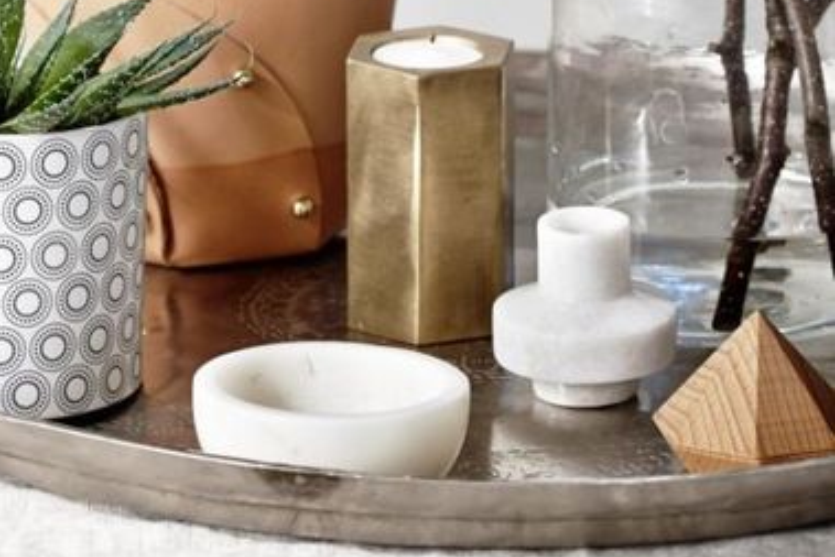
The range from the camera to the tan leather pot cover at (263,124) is 118.9 cm.
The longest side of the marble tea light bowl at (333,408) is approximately 8.4 cm.
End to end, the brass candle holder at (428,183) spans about 10.8 cm.
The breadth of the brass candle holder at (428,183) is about 5.5 cm.
